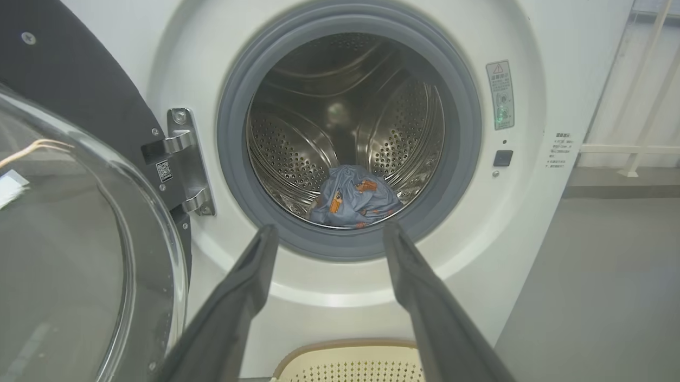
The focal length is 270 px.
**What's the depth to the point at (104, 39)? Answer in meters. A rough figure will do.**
approximately 0.24 m

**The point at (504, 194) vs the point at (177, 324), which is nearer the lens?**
the point at (177, 324)

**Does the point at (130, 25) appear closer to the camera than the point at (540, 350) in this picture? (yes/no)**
yes

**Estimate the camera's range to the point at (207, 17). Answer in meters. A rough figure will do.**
approximately 0.25 m

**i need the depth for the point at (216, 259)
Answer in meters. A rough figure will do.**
approximately 0.37 m

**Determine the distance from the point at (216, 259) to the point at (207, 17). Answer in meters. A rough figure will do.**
approximately 0.30 m

